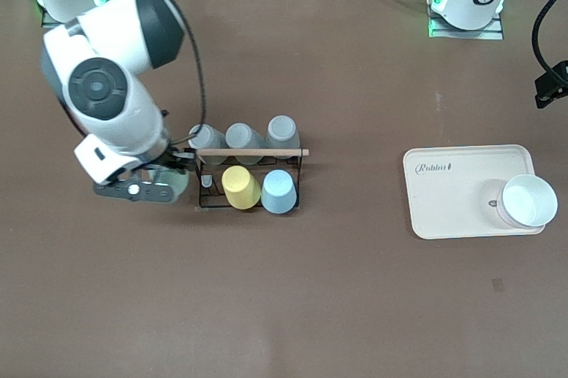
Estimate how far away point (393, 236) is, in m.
1.085
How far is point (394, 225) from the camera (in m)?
1.092
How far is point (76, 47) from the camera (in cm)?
55.3
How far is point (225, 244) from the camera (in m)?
1.080
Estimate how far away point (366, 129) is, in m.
1.173
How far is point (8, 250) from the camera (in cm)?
107.4
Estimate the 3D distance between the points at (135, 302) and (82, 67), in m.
0.642
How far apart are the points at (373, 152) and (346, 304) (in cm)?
36.7
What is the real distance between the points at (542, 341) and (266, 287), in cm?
59.6
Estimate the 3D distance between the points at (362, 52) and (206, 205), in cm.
57.0
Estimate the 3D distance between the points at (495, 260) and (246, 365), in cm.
59.7
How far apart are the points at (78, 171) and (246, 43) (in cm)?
53.0
